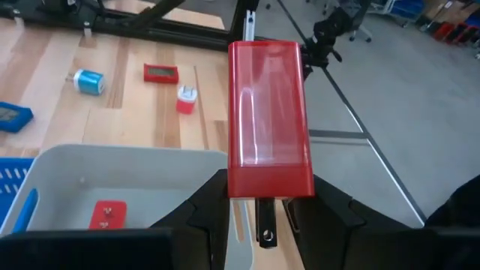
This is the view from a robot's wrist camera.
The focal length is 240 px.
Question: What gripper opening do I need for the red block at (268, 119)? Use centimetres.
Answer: The width of the red block at (268, 119) is 2.6 centimetres.

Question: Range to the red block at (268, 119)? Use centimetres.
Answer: The red block at (268, 119) has a depth from the camera of 8.1 centimetres.

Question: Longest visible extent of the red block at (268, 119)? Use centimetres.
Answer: The overall length of the red block at (268, 119) works out to 5.6 centimetres.

